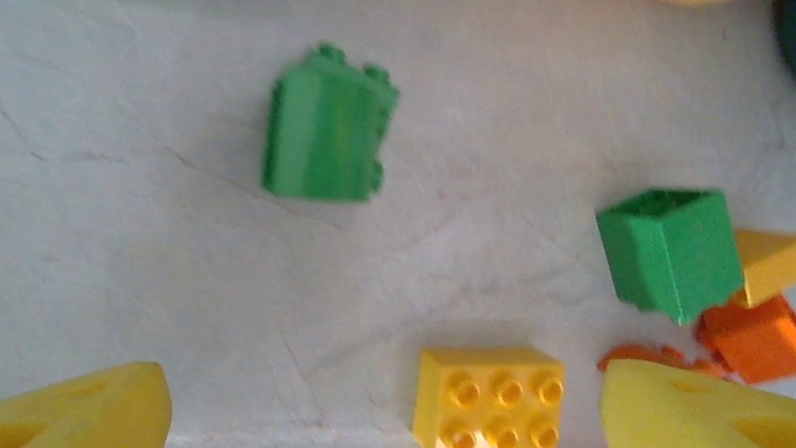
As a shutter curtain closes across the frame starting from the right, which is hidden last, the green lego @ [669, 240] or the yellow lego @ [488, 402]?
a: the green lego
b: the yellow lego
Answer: b
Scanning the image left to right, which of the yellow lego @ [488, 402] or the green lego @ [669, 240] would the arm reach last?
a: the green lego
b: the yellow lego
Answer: a
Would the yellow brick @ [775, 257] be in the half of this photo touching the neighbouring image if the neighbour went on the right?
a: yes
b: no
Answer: a
